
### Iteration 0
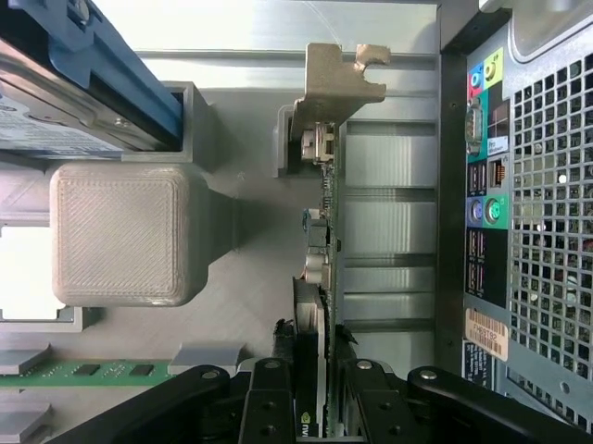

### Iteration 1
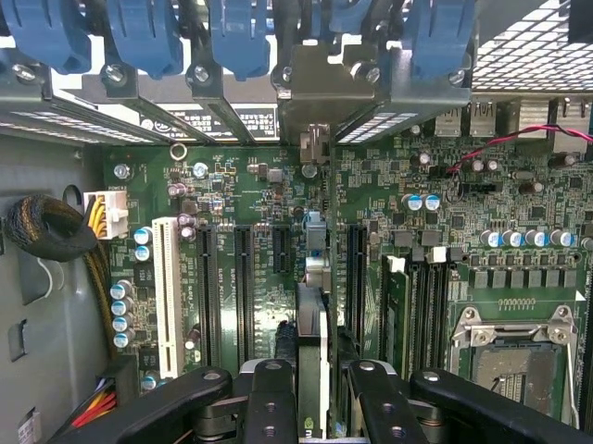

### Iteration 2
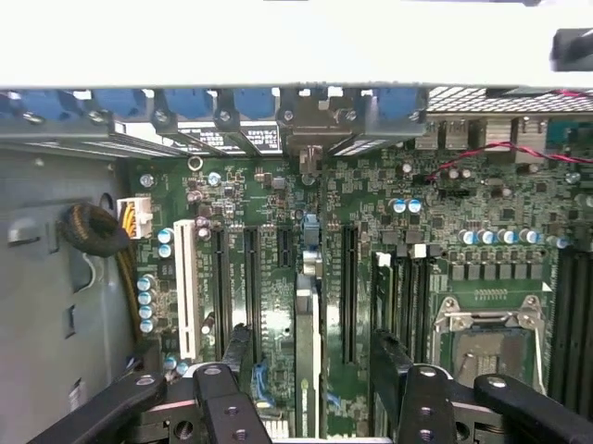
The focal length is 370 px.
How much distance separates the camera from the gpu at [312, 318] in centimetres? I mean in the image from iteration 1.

13.2 cm

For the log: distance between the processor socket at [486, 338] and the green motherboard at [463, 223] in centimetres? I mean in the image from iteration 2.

8.0 cm

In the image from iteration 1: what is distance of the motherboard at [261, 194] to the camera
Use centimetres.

19.8 cm

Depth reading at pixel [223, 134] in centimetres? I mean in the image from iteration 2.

12.6 cm

